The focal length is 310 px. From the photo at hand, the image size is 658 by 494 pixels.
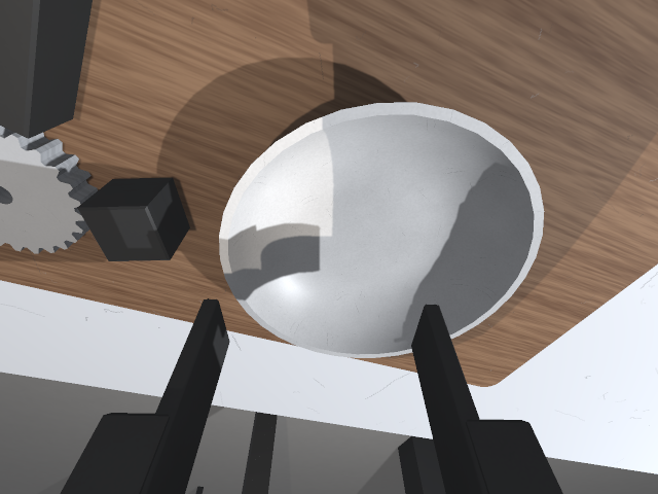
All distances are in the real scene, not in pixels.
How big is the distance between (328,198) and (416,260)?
5.0 centimetres

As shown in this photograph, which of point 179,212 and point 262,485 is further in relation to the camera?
point 262,485

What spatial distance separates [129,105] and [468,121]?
105 millimetres

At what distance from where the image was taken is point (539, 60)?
9.5cm

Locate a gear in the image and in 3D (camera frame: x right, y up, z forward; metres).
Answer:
[40,193], at (-0.101, 0.019, 0.109)

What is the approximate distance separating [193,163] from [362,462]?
267.6cm

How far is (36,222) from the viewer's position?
117 mm

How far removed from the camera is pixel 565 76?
0.098 metres

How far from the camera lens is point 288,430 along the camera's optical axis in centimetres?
192.5

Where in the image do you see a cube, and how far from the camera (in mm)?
[137,219], 102 mm

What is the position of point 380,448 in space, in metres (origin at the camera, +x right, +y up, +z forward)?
(0.348, -1.349, 2.101)

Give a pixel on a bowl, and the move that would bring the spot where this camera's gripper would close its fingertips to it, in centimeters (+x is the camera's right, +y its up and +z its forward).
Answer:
[380, 227], offset (2.4, 3.4, 1.6)

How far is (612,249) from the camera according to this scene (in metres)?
0.141

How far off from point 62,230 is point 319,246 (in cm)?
9.8

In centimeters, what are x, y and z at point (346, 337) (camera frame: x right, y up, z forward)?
(0.9, -4.3, 14.8)

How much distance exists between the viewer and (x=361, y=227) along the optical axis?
127mm

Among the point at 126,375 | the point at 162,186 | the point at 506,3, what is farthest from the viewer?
the point at 126,375

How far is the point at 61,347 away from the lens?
18.2cm

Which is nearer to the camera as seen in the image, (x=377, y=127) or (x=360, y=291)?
(x=377, y=127)

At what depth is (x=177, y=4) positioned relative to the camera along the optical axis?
0.087m
